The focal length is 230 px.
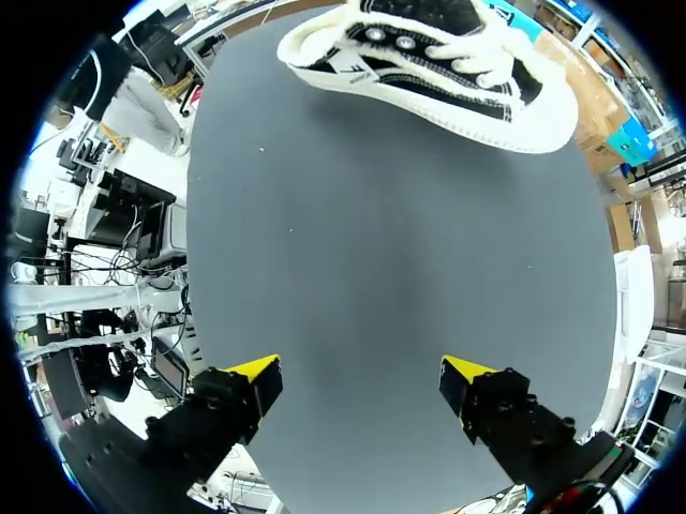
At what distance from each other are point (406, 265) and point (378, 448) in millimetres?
227

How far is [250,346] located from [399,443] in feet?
0.709

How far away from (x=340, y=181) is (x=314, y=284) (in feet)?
0.376

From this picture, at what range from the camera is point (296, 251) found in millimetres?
231

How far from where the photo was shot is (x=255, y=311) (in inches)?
9.07

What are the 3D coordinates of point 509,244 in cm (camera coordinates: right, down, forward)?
(17.9, -3.3, 22.0)

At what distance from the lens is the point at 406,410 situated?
0.714 feet

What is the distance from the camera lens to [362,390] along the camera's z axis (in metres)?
0.221

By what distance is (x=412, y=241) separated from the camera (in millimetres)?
226

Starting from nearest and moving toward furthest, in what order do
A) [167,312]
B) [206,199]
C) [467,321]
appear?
[467,321] → [206,199] → [167,312]

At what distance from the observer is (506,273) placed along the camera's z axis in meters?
0.219

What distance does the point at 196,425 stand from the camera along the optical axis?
0.143 ft

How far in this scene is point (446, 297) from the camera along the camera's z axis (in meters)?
0.222

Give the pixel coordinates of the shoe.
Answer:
(429, 55)

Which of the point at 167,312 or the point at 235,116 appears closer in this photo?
the point at 235,116

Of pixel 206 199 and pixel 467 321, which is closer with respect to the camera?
pixel 467 321

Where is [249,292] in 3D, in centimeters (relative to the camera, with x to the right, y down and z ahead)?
(-12.1, 2.2, 23.2)

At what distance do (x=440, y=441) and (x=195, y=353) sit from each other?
988 mm
